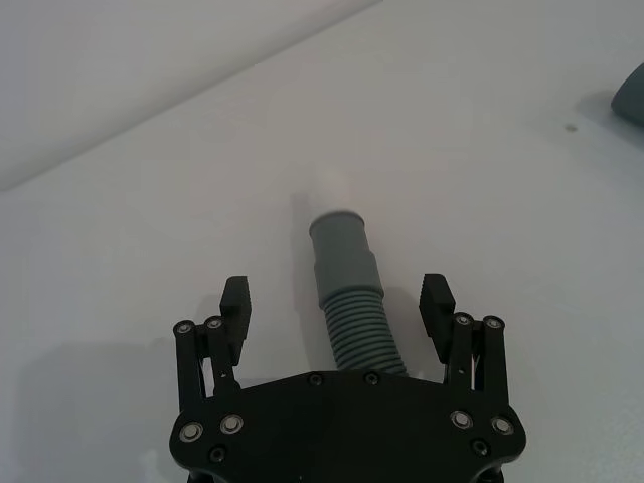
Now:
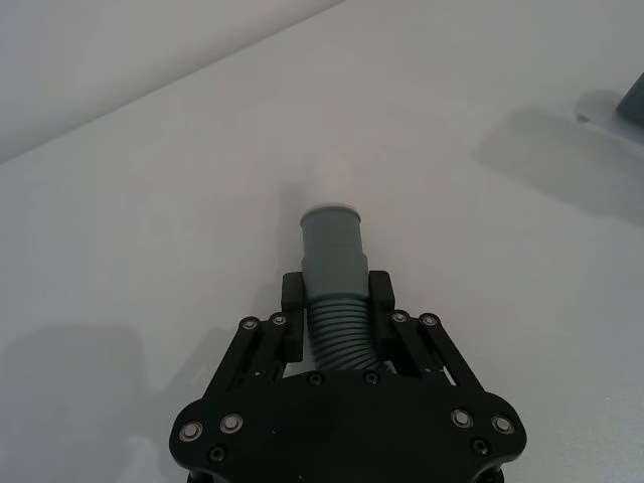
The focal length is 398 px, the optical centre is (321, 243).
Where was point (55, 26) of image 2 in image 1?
[76, 82]
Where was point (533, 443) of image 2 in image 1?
hidden
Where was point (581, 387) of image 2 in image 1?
[555, 398]
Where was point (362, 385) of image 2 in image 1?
on the gripper
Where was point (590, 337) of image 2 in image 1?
[564, 351]
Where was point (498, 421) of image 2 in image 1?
on the gripper
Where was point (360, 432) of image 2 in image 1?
on the gripper
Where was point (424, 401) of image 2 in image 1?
on the gripper
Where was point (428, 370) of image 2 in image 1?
on the gripper
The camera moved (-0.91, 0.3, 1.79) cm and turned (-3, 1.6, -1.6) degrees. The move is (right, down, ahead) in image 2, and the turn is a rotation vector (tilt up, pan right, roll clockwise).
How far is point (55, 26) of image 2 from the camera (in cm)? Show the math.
In image 1: (76, 82)
Lens distortion: small
Without the rotation = (76, 82) rotated by (3, -1.6, 1.6) degrees = (59, 47)
Parallax in y = 47 - 26 = 21 px
Pixels from centre = 47 - 243 = -196 px
Depth = (focal length × move down - pixels from centre × move ahead) / parallax = (398 × 0.3 - (-196) × 1.79) / 21 = (119.4 - (-350.84)) / 21 = 470.24 / 21 = 22.4 cm
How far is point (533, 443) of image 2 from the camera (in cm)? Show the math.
In image 1: hidden, so can't triangulate
Depth by eye ≈ 14.4 cm
